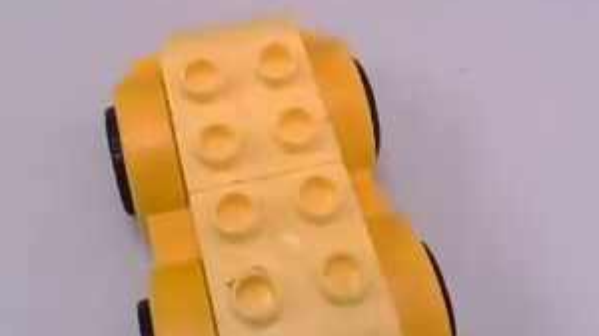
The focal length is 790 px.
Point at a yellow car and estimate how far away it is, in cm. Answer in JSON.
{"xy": [270, 247], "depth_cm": 14.5}
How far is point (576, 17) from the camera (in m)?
0.220
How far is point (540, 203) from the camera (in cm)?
19.1
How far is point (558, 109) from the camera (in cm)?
20.5
